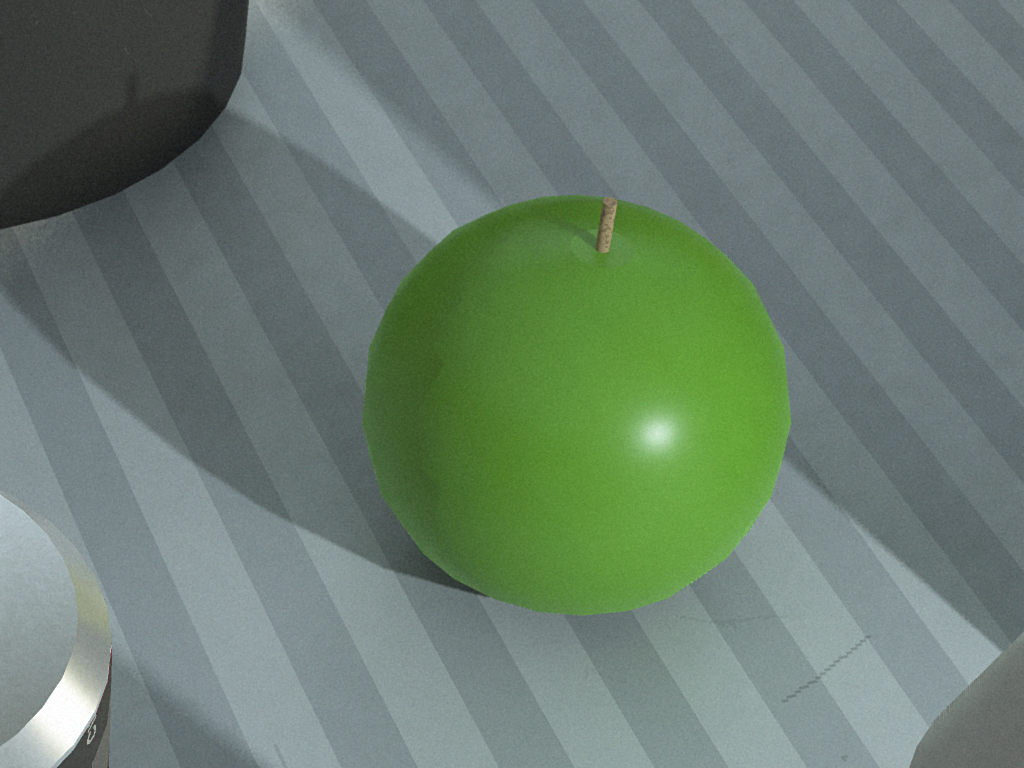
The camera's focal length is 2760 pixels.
Input: i need the depth for pixel 659,273
[centimetres]
Output: Approximately 47.7cm.
Input: I'd like the distance from the camera to pixel 773,426. [centimetres]
Output: Approximately 48.4cm.
Input: How far would I have to move to get from pixel 777,251 to pixel 773,426 in a straight line? [centimetres]
Output: Approximately 12.8cm.
Input: Which has more distance from the camera: pixel 353,405 or pixel 450,38?
Output: Pixel 450,38.
Input: Who's farther from the camera here, pixel 84,681 or pixel 777,251?
Output: Pixel 777,251.
Input: Report the depth value at pixel 120,742. [centimetres]
Output: Approximately 47.5cm.
Input: What is the distance between pixel 450,38 and pixel 353,405, measured point to point? [centimetres]
Output: Approximately 13.9cm.
